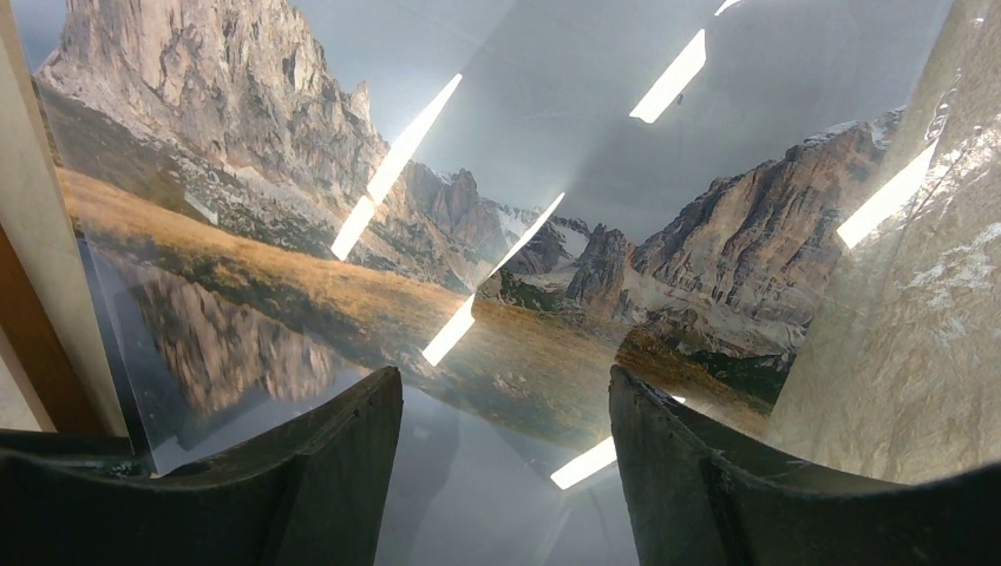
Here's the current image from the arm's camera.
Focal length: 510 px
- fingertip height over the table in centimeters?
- roughly 2.0 centimeters
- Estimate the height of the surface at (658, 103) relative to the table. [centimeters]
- roughly 0.0 centimeters
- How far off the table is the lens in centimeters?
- roughly 13.7 centimeters
